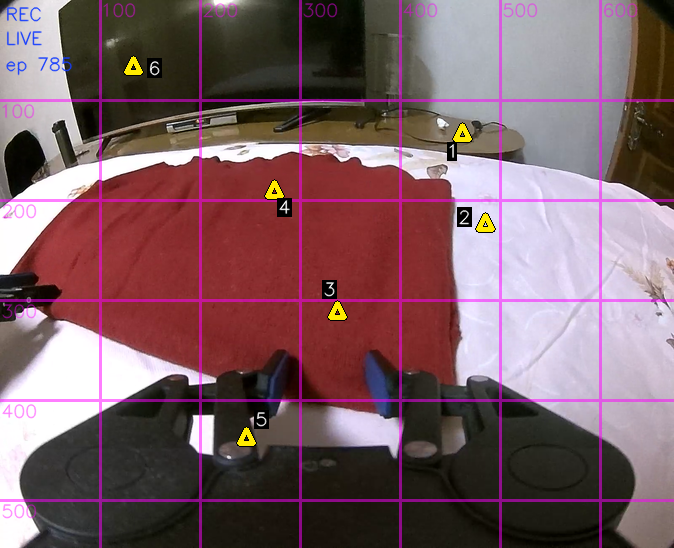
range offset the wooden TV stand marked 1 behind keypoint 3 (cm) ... 58.7
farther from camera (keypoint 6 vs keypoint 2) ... keypoint 6
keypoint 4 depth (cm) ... 27.8
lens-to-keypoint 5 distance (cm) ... 6.1
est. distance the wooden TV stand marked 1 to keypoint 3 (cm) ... 83.3
